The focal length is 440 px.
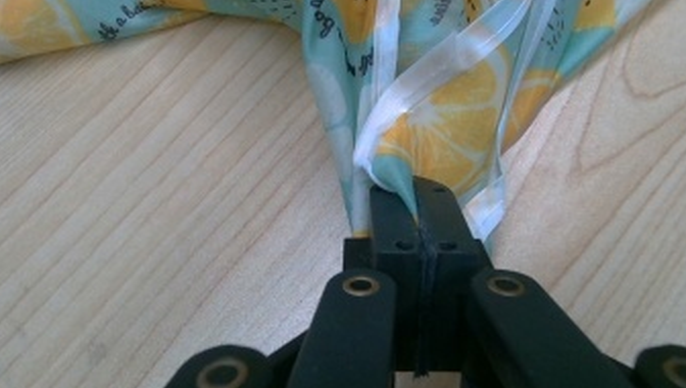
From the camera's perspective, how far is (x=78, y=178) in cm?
14.1

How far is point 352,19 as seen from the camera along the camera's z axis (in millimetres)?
111

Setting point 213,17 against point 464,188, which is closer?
point 464,188

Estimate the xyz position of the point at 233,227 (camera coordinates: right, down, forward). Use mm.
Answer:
(-30, 9, 125)

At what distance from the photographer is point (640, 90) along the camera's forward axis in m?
0.120

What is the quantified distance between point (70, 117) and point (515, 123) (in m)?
0.140

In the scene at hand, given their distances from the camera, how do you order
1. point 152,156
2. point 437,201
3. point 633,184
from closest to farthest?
point 437,201 → point 633,184 → point 152,156

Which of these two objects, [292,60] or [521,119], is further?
[292,60]

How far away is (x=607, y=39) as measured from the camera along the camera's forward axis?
123mm

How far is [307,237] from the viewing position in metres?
0.120

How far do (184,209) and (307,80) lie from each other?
0.175 feet

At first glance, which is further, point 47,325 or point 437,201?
point 47,325

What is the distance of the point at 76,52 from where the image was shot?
161mm

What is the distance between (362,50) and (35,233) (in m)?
0.111

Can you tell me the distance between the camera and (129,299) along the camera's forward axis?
12.3 cm

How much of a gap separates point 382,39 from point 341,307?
7.0 cm

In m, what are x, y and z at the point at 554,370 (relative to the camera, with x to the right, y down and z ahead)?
(0.026, 0.022, 0.053)

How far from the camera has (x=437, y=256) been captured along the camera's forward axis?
75 mm

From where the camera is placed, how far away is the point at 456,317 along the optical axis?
78mm

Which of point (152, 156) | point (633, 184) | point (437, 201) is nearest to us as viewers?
point (437, 201)

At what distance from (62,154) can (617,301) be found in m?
0.166

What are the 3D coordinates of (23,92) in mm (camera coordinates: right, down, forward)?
(-111, -35, 158)
